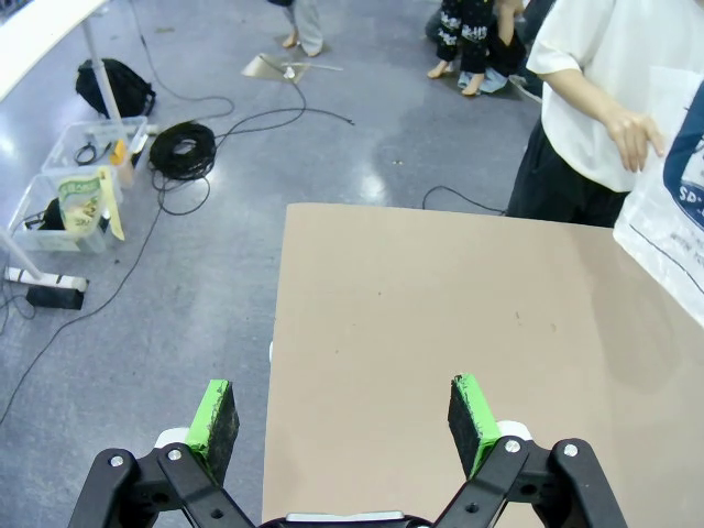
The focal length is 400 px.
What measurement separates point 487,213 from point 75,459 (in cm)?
198.1

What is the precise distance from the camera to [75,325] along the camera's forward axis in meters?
1.333

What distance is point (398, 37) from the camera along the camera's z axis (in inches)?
101.28

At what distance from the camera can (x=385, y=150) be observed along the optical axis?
191.1 cm

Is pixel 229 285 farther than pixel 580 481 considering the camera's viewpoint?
Yes

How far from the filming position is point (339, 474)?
39.0 cm

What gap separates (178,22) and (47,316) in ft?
8.499

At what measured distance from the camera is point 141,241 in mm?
1554

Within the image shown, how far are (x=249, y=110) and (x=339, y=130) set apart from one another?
52.1cm

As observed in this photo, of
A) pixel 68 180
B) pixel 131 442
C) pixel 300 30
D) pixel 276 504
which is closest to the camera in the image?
pixel 276 504

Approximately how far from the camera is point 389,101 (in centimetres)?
213.3

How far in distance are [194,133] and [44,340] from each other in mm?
1240

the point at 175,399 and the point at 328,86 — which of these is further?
the point at 328,86

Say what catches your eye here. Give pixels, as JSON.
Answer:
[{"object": "shopping bag", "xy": [671, 210]}]

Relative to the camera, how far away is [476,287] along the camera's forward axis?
1.718 feet

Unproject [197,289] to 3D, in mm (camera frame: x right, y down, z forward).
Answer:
(-593, 79, 1454)

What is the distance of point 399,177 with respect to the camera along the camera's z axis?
182.0 centimetres

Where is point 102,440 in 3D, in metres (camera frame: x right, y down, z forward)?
(-0.871, 0.599, 1.114)
